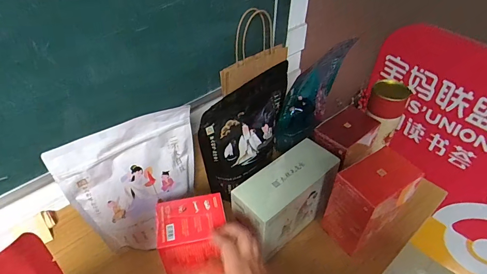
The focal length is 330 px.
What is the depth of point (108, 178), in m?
0.55
